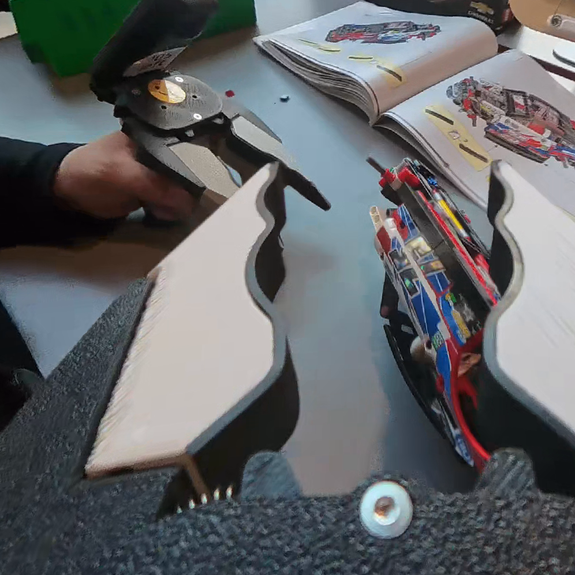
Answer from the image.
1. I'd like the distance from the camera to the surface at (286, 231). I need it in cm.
41.5 cm
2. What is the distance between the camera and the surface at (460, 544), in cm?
5.1 cm
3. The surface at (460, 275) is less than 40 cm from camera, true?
Yes
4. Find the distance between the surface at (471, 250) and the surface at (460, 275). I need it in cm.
3.5 cm
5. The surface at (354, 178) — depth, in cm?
43.9 cm
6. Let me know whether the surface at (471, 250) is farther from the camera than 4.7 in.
Yes
